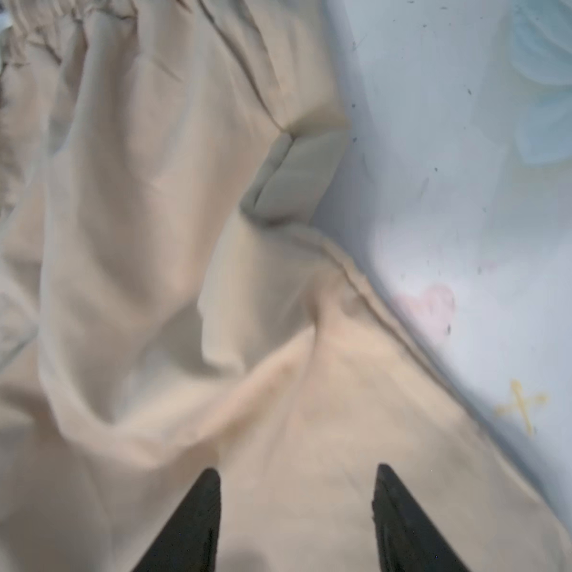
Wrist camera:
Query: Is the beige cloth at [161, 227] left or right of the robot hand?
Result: Left.
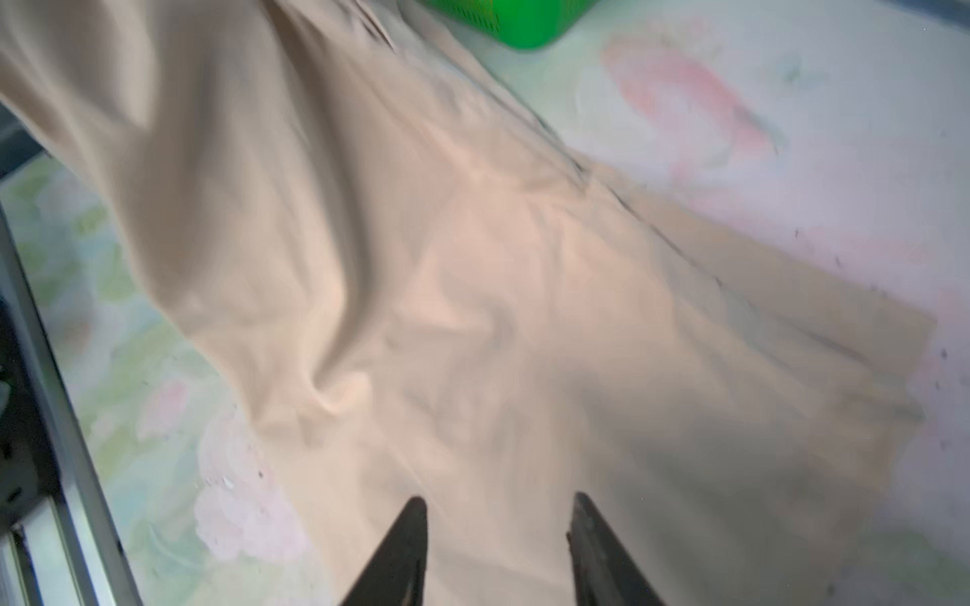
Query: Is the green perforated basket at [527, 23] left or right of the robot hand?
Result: Right.
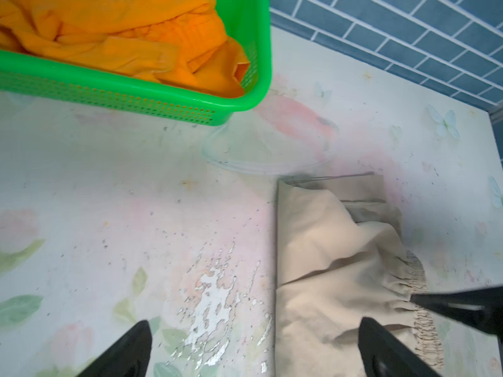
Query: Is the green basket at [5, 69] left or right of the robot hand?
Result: Left.
